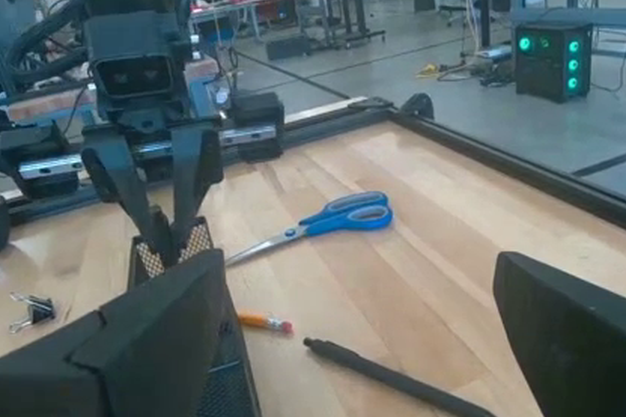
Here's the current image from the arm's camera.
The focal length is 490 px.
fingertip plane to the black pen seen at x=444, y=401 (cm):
13.4
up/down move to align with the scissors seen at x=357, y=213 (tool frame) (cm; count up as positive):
-14.4
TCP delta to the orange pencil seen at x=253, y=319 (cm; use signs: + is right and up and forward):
[-6.8, -18.0, +24.1]
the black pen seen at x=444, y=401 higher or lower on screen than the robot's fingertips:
lower
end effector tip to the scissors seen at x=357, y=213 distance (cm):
41.1
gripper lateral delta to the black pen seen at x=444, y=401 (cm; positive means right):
+6.2
